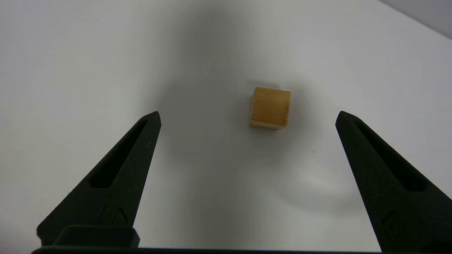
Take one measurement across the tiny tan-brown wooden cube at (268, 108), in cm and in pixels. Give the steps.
True span ≈ 2.9 cm
Edge pixels: (251, 106), (288, 111)
Span in the image = √((288 - 251)² + (111 - 106)²) = 37 px
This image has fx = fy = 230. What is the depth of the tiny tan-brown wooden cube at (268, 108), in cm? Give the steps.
Distance from the camera = focal length × true span / span in the image = 230 × 2.9 / 37 = 18.0 cm
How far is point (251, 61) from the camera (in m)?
0.214
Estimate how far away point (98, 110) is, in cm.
19.0
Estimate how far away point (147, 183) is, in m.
0.182
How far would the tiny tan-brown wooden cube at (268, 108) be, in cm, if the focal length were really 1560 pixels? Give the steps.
Distance from the camera = focal length × true span / span in the image = 1560 × 2.9 / 37 = 122.3 cm
